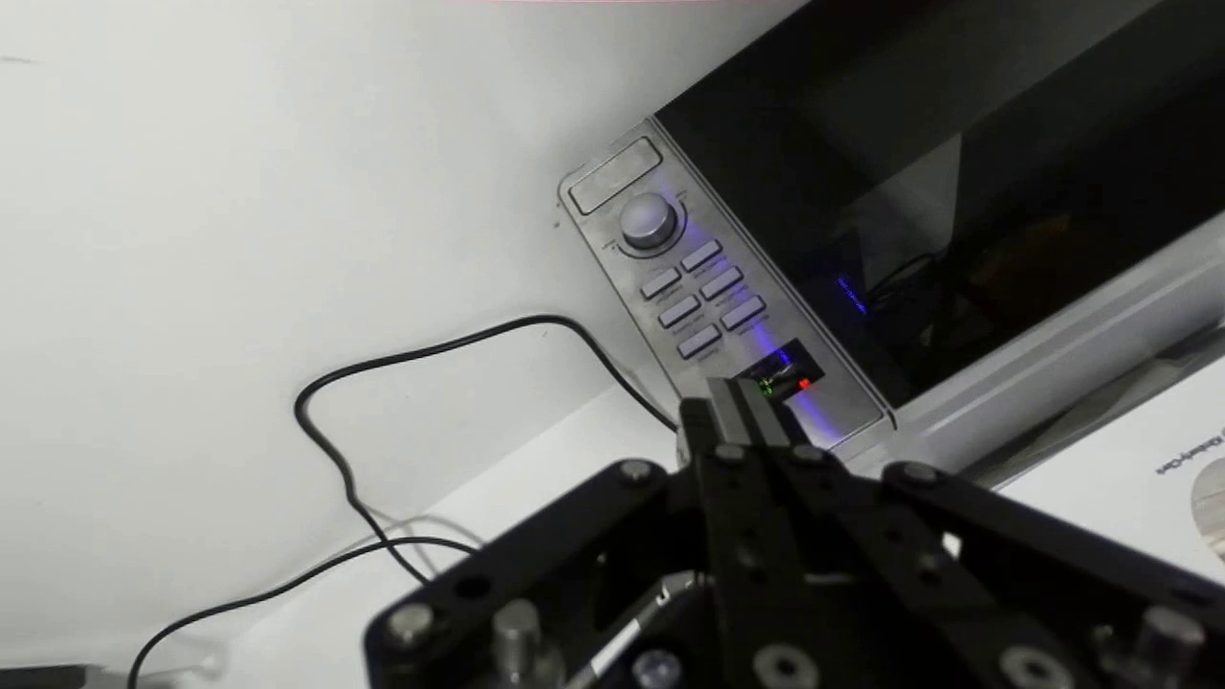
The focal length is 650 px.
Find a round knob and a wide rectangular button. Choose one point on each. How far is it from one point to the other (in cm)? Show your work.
Round knob: at (648, 213), depth ≈ 36.9 cm
Wide rectangular button: at (686, 304), depth ≈ 35.0 cm
Offset across the image ≈ 5.6 cm
Depth offset = 36.9 - 35.0 = 1.9 cm
Straight-line distance = √(offset across the image² + depth offset²) = √(5.6² + 1.9²) = 5.9 cm
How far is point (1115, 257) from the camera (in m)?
0.279
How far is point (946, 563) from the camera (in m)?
0.089
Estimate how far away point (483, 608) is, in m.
0.086
